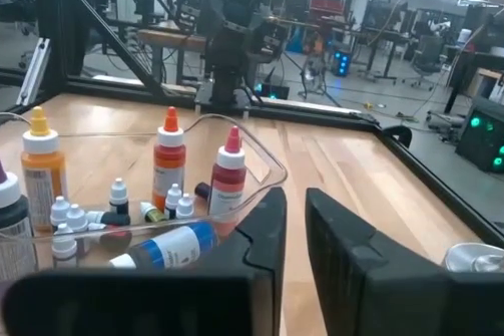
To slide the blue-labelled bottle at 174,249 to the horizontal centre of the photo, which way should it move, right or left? right
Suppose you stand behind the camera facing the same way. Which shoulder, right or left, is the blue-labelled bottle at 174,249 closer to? left
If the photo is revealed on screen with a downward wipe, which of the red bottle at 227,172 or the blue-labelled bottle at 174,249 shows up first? the red bottle
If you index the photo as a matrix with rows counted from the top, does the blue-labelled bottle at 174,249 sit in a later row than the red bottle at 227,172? yes
